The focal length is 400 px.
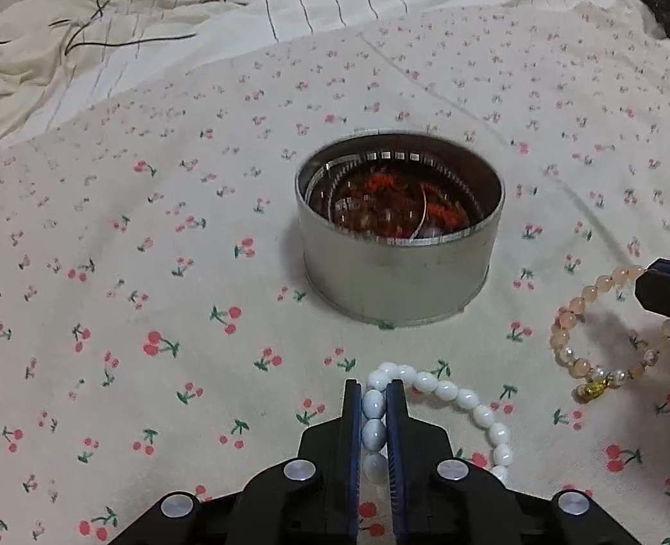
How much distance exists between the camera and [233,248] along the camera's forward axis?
0.215 m

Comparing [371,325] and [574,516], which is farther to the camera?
[371,325]

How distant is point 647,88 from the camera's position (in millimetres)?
311

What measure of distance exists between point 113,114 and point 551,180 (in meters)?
0.446

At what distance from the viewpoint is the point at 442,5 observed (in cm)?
54.5

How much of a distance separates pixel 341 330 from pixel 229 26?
54.4cm

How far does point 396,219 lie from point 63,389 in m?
0.199

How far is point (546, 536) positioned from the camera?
5.7 centimetres

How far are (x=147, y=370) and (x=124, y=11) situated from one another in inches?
32.88

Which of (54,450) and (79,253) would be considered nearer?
(54,450)

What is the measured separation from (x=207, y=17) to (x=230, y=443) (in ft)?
2.401

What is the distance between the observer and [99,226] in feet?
0.774

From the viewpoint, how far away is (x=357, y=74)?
364 millimetres

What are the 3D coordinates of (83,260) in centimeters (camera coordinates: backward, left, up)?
(-21.9, 16.3, 1.0)

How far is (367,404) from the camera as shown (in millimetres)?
119

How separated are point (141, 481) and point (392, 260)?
5.59 inches

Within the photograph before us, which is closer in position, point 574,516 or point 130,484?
point 574,516

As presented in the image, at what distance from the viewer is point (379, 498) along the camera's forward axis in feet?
0.409

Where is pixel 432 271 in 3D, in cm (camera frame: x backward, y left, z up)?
(-15.8, -4.0, 0.0)

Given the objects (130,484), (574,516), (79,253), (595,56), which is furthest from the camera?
(595,56)

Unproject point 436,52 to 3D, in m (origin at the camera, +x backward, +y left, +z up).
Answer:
(-0.388, -0.109, 0.251)

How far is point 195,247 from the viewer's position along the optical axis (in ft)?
0.712

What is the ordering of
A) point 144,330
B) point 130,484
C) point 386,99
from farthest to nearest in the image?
point 386,99 → point 144,330 → point 130,484
